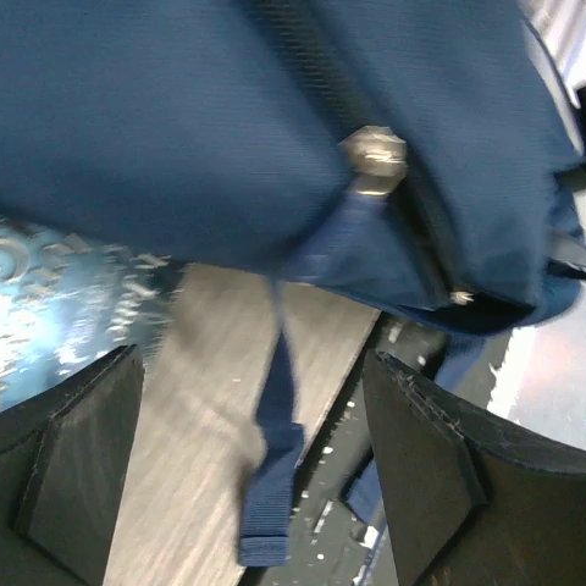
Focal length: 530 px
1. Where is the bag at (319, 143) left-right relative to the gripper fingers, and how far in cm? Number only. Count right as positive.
1.6
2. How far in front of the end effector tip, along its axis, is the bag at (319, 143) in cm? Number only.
1.8
